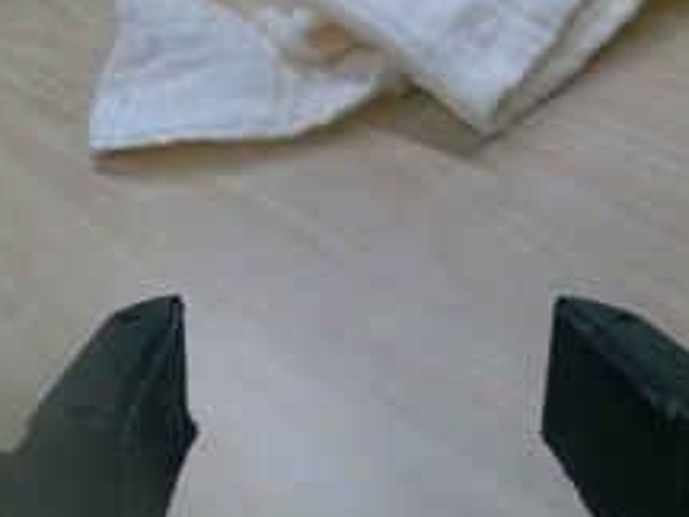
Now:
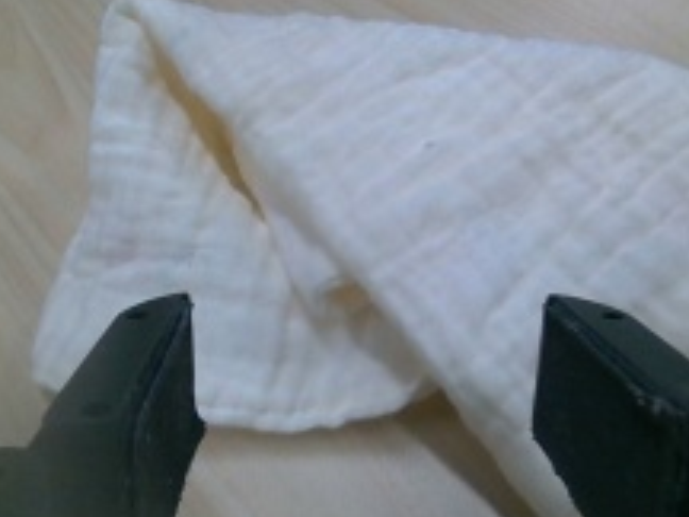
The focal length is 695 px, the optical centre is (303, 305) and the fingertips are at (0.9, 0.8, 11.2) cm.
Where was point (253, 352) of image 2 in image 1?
[259, 90]
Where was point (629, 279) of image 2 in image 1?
out of view
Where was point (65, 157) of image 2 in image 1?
[80, 45]
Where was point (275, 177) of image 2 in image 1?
out of view
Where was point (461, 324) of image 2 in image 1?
[401, 12]
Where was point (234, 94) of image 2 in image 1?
out of view
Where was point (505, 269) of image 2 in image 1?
out of view
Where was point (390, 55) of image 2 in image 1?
out of view
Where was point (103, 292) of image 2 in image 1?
[139, 84]
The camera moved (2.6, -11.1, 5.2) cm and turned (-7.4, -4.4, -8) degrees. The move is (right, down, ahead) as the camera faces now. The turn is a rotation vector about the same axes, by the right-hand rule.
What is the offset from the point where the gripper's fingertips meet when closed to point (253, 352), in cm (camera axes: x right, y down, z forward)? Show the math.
Same point in image 1: (259, 90)
Lens distortion: small
Without the rotation = (259, 90) rotated by (7.4, 4.4, 8) degrees = (350, -13)
Parallax in y = -13 - 352 = -365 px
Pixels from centre = -13 - 305 = -318 px
Depth = (focal length * move down - pixels from centre * move ahead) / parallax = (695 * (-11.1) - (-318) * 5.2) / (-365) = (-7714.5 - (-1653.6)) / (-365) = -6060.9 / (-365) = 16.6 cm
Right of the camera = (x - centre x) * depth / focal length = (253 - 303) * 16.6 / 695 = -1.2 cm
Down from the camera = (y - centre y) * depth / focal length = (352 - 305) * 16.6 / 695 = 1.1 cm
Offset = (right, down, depth) - fingertips = (-1.2, 1.1, 16.6) - (0.9, 0.8, 11.2) = (-2.1, 0.3, 5.4) cm
Between the fingers? no
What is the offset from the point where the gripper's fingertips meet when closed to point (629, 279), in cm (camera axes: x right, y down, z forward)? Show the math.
Same point in image 1: out of view, so can't triangulate
Depth by eye ≈ 14.1 cm
Right of the camera = (x - centre x) * depth / focal length = (629 - 303) * 14.1 / 695 = 6.6 cm
Down from the camera = (y - centre y) * depth / focal length = (279 - 305) * 14.1 / 695 = -0.5 cm
Offset = (right, down, depth) - fingertips = (6.6, -0.5, 14.1) - (0.9, 0.8, 11.2) = (5.7, -1.3, 2.9) cm
Between the fingers? no
